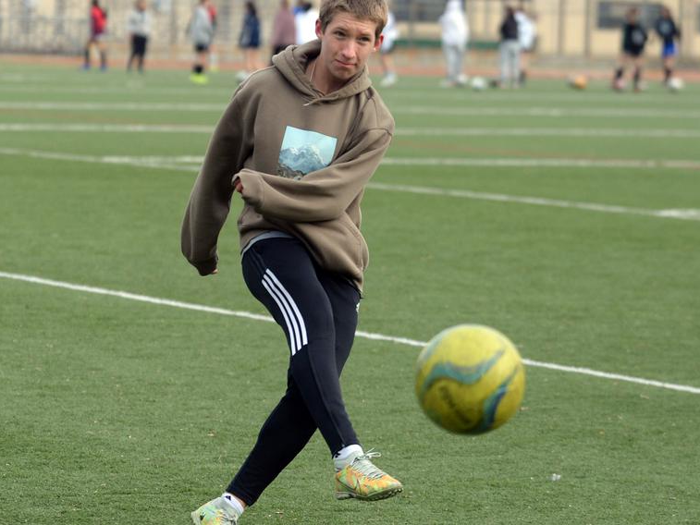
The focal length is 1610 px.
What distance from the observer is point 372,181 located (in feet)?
57.5

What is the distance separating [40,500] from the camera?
591 centimetres

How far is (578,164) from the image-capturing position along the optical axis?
20478 millimetres

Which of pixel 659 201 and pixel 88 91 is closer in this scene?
pixel 659 201

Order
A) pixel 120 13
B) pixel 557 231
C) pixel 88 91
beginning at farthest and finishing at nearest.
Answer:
pixel 120 13
pixel 88 91
pixel 557 231

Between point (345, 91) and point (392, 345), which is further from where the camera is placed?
point (392, 345)

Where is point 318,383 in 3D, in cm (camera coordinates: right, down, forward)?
(-10, 40, 537)

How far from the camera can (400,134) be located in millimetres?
24331

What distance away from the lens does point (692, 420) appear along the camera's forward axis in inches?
301

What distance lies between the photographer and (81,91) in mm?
34357

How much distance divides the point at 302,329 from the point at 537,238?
843cm

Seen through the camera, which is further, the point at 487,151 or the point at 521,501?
the point at 487,151

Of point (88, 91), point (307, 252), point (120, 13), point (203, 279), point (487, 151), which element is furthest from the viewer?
point (120, 13)

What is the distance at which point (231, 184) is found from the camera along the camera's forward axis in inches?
230

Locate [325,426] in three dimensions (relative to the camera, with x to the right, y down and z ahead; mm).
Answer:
(-83, 542, 5336)

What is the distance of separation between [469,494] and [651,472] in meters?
0.90

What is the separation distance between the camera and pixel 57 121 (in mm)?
24127

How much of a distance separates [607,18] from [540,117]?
41.0 meters

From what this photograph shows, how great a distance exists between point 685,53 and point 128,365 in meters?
64.8

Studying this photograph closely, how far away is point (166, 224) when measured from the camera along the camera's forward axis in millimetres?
13573

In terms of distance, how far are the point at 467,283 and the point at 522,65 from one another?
47971 mm

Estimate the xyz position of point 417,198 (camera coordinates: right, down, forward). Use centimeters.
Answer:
(67, -64, 1608)

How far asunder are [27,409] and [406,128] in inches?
734
